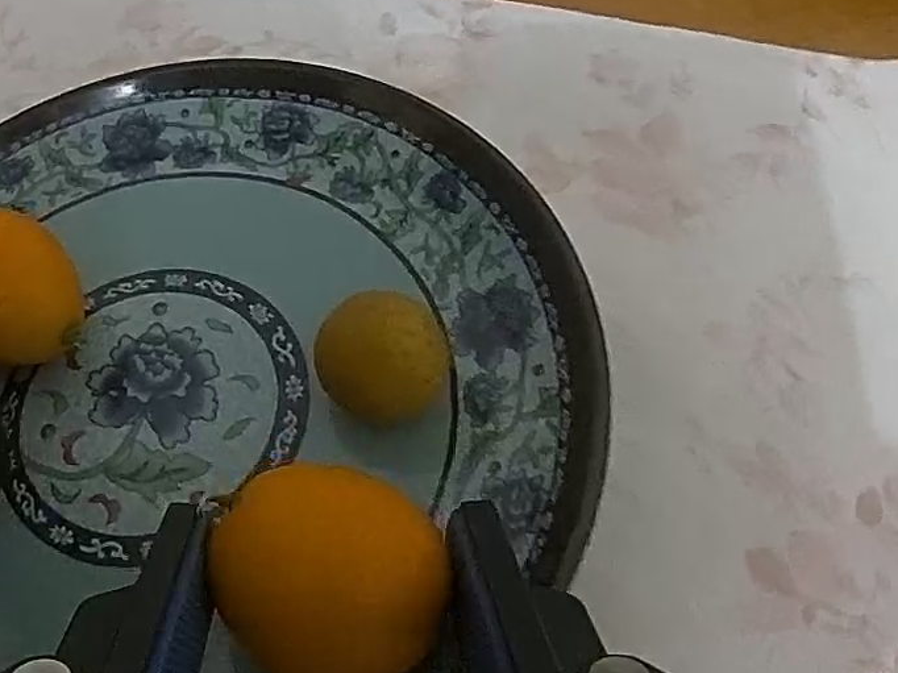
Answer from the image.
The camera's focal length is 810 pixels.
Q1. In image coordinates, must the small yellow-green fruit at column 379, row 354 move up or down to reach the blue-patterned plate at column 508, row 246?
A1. up

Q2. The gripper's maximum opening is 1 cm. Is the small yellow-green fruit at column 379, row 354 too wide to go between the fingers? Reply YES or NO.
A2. YES

